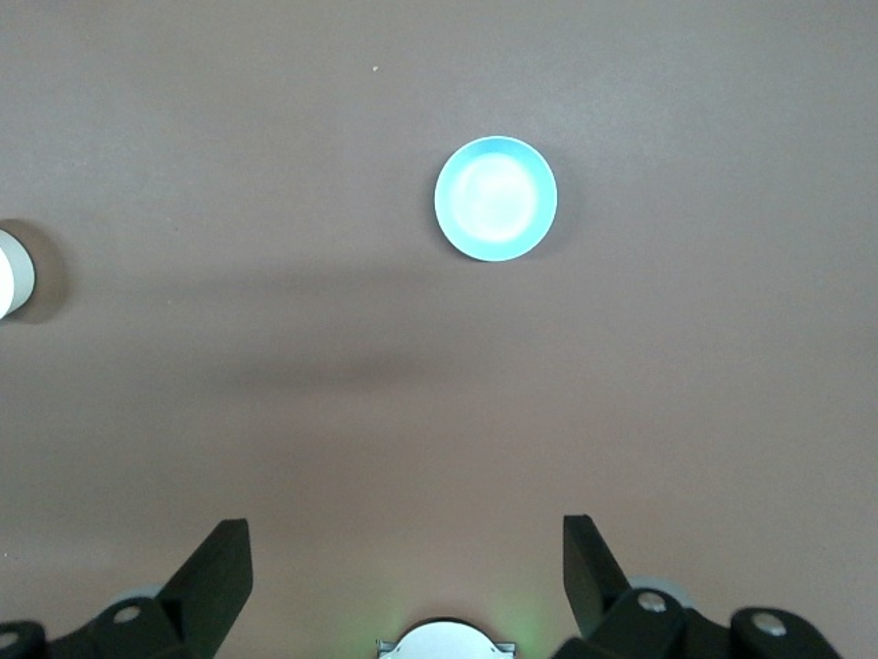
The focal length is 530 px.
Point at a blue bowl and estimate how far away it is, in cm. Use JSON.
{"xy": [495, 198], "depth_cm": 55.7}
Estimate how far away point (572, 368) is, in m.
0.60
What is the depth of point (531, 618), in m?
0.69
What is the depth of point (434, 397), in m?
0.62
